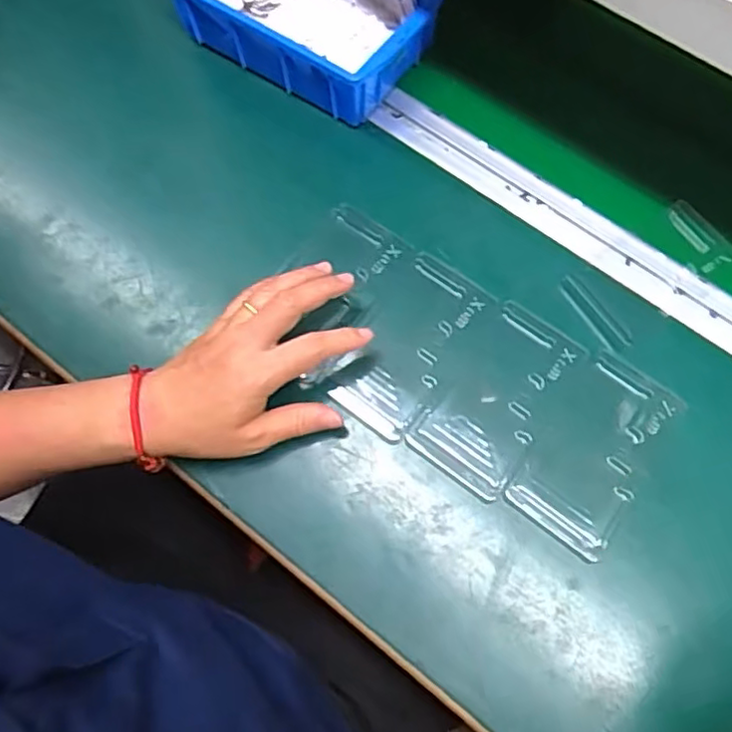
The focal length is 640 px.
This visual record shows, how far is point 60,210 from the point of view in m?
0.56

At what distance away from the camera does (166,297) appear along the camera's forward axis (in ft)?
1.90

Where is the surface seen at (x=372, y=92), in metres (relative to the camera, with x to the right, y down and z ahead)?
(0.006, -0.222, 0.500)

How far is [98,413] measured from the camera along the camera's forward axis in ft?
1.34

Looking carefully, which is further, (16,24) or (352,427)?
(16,24)

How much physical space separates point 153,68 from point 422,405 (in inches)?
14.83

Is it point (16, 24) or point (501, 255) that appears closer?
point (501, 255)

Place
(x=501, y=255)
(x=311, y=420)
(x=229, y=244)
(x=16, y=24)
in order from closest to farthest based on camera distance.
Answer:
(x=311, y=420) → (x=501, y=255) → (x=229, y=244) → (x=16, y=24)

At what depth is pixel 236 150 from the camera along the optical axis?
51.9cm

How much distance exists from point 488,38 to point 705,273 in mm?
275

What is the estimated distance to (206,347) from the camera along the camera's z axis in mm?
414

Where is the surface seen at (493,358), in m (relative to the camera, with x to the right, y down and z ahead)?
(0.090, -0.006, 0.443)

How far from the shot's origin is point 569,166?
52.8 centimetres

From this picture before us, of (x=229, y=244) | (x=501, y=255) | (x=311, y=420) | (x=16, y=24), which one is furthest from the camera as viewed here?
(x=16, y=24)

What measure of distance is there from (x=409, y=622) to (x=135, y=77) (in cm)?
48.6

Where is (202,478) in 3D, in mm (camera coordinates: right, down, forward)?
(-103, 71, 439)

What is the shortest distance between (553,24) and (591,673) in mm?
490

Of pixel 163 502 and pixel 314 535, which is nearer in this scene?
pixel 314 535

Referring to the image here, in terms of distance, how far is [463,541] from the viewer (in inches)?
16.35

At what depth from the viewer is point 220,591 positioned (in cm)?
54.1

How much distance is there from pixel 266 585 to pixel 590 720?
0.26 m

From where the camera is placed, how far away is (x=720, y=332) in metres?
0.45

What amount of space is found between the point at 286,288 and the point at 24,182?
0.949ft
